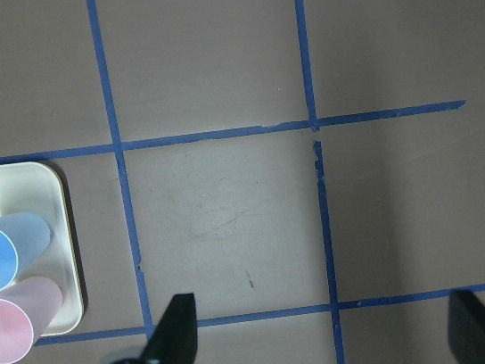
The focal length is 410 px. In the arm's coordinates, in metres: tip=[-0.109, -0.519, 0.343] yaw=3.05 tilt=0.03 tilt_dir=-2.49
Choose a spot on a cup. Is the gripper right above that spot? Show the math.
Cup: at (30, 303)
Spot straight below the gripper: (293, 172)
Offset right in the image ≈ -0.301 m
Offset up in the image ≈ -0.136 m
Image right, in the arm's axes = (cos(yaw), sin(yaw)) = (cos(3.05), sin(3.05)) = (-0.996, 0.091)
Image up, in the arm's axes = (-sin(yaw), cos(yaw)) = (-0.091, -0.996)
Move = offset right × image right + offset up × image up = -0.301 × (-0.996, 0.091) + (-0.136) × (-0.091, -0.996) = (0.312, 0.108) m
Target = tip + move = (-0.109, -0.519) + (0.312, 0.108) = (0.203, -0.411) m
Distance to move = √(0.312² + 0.108²) = 0.330 m
Lined up (within 0.02 m)? 0.330 ≥ 0.02, so no
